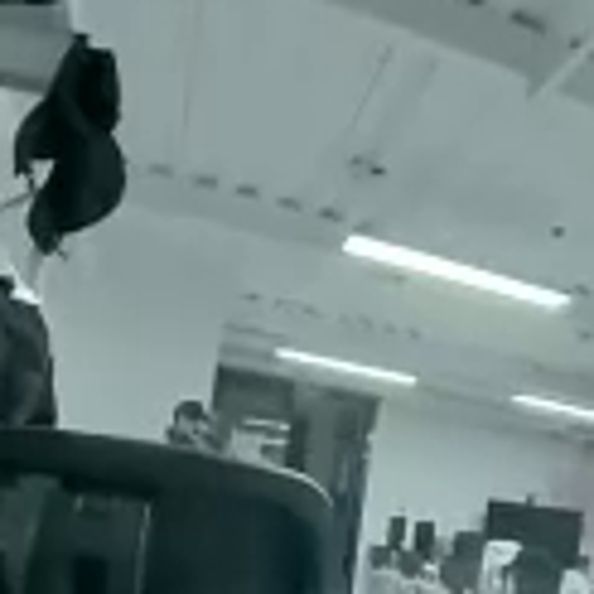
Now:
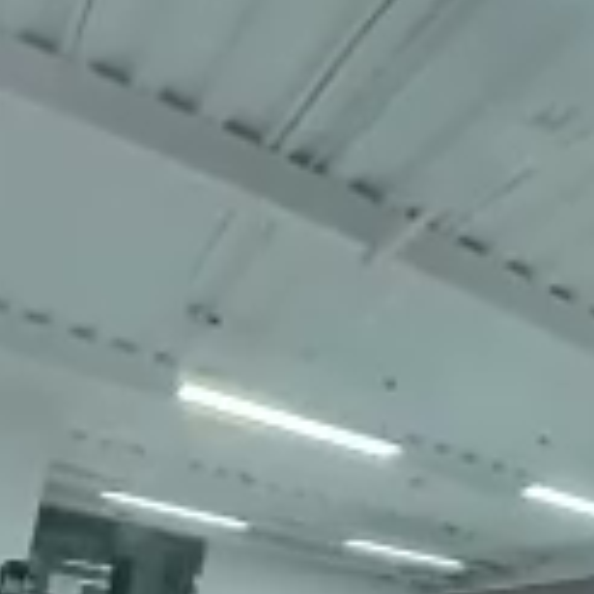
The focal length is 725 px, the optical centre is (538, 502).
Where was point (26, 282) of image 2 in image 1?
[190, 145]
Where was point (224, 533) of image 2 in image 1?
[395, 389]
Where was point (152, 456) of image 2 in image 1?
[323, 314]
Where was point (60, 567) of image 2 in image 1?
[240, 425]
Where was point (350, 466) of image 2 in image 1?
[518, 319]
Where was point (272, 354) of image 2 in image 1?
[438, 205]
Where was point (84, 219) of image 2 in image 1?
[240, 74]
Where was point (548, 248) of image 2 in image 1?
out of view
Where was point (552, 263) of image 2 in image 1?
out of view
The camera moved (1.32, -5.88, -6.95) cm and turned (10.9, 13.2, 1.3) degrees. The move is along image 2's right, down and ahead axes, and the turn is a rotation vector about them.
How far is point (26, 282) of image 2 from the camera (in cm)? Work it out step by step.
Same point in image 1: (190, 145)
Lens distortion: too large to triangulate
Depth by eye ≈ 301.8 cm
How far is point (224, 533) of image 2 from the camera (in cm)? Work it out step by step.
Same point in image 1: (395, 389)
Lens distortion: too large to triangulate
Depth by eye ≈ 458.1 cm
